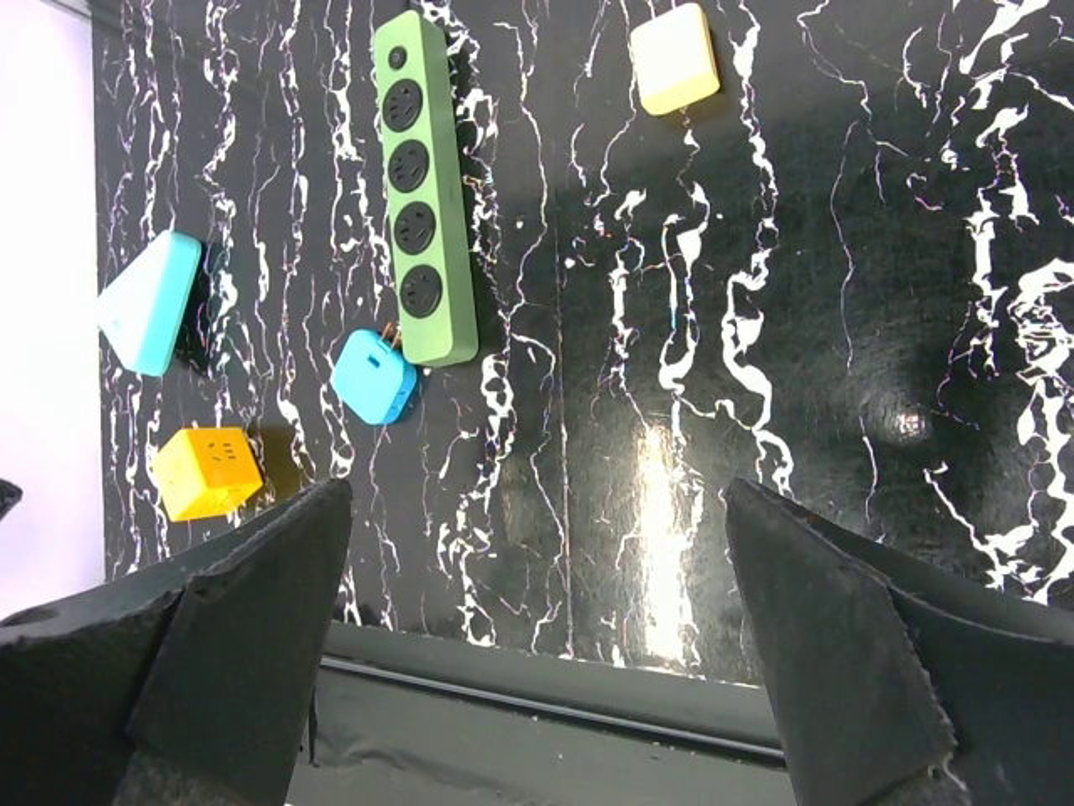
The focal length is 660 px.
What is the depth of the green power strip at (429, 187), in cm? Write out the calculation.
True span ≈ 5.3 cm
Endpoints: (387, 192), (460, 184)
Span in pixels = √((460 - 387)² + (192 - 184)²) = 73 px
Distance from the camera = focal length × true span / span in pixels = 660 × 5.3 / 73 = 47.9 cm
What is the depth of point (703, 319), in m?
0.381
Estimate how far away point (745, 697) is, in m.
0.372
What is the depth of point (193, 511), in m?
0.555
